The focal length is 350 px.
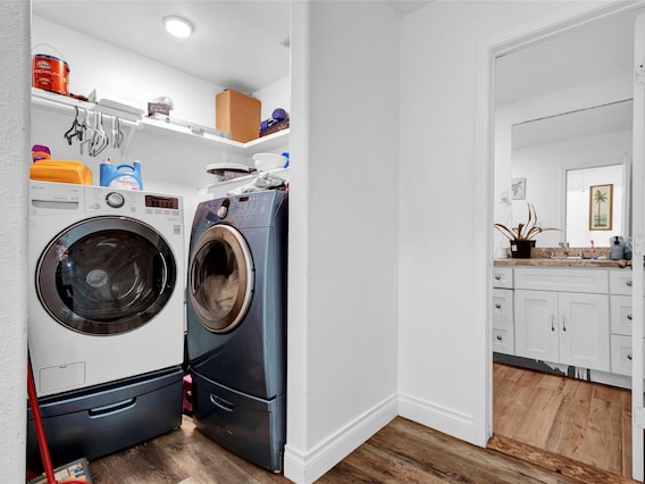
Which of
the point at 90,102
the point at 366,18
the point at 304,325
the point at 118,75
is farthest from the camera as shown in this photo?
the point at 118,75

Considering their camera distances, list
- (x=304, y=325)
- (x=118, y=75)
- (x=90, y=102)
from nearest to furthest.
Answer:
(x=304, y=325), (x=90, y=102), (x=118, y=75)

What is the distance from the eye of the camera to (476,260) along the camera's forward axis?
172cm

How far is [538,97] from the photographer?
3.16 meters

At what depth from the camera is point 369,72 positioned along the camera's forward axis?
1.79 m

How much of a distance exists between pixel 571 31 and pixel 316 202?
1402mm

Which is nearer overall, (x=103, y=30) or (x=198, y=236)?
(x=198, y=236)

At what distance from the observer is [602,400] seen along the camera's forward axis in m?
2.23

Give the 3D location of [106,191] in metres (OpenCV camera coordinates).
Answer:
(-0.97, -0.23, 1.58)

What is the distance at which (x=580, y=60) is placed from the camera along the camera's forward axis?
258 cm

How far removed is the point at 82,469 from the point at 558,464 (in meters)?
1.98

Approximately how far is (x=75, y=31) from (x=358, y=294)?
2.48 m

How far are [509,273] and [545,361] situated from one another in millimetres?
729

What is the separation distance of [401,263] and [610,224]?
222 cm

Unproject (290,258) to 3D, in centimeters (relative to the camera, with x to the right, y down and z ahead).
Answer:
(-14, 7, 147)

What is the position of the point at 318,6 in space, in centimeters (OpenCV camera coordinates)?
(-2, -99, 147)

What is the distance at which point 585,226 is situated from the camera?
120 inches

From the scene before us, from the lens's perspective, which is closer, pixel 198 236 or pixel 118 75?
pixel 198 236

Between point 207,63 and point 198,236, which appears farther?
point 207,63

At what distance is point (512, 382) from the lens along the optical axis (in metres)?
2.53

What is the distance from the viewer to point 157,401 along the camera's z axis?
67.7 inches

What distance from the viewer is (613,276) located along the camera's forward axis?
7.91ft

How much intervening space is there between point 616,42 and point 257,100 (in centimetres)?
269
